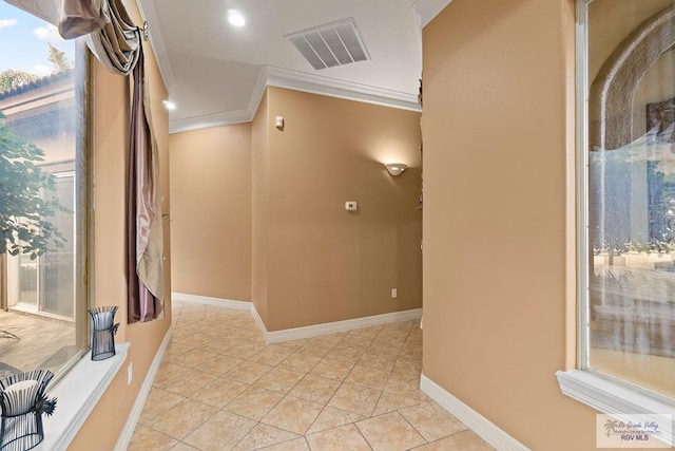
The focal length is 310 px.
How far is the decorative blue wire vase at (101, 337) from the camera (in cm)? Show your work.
Edges: (103, 306), (106, 359)
Physical span ≈ 26.3 cm
Span in the image = √((106 - 103)² + (359 - 306)²) = 53 px
Depth = focal length · physical span / span in the image = 310 · 26.3 / 53 = 153.8 cm
